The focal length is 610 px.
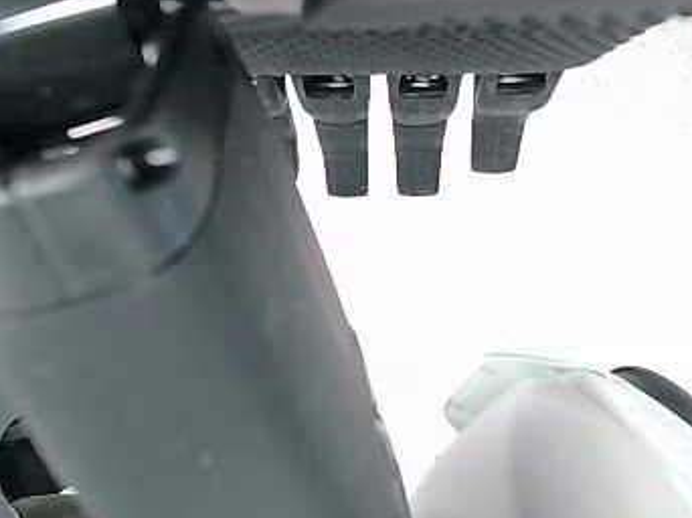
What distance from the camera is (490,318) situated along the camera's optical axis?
470mm

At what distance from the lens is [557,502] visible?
4.61 inches

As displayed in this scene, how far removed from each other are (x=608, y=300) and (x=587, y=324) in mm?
22

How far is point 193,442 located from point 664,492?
11.4cm

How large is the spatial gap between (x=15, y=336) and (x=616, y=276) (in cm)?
43.3

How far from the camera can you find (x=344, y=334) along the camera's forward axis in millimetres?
77

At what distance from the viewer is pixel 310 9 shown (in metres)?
0.06

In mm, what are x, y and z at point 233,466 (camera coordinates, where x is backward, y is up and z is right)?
(-66, -22, -12)

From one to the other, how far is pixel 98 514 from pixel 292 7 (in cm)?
5.8

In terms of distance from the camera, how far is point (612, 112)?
0.44m

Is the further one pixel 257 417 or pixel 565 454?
pixel 565 454

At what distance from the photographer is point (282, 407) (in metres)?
0.07

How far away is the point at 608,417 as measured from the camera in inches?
5.88

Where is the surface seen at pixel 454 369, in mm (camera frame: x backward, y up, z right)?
(-480, -86, 85)

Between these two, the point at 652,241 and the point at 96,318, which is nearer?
the point at 96,318

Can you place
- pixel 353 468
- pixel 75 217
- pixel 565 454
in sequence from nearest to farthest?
pixel 75 217
pixel 353 468
pixel 565 454

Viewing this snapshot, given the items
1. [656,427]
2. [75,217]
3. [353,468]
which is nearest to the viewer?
[75,217]

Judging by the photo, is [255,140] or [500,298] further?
[500,298]

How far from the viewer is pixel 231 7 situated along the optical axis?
0.205 feet

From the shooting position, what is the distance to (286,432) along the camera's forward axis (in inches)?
2.66

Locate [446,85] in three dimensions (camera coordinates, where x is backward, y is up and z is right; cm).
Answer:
(-12.4, 3.6, 2.0)

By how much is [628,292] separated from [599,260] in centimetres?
2.9

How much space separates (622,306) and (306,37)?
40.2 cm
